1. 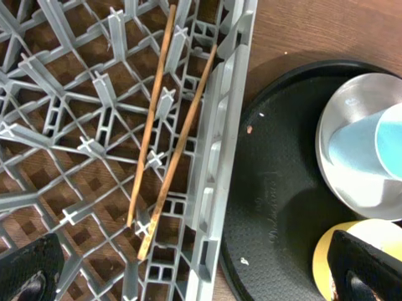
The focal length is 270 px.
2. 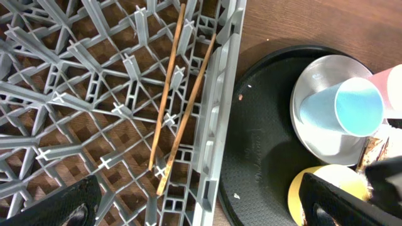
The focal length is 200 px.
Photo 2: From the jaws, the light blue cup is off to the right as seen in the photo.
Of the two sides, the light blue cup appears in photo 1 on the right.
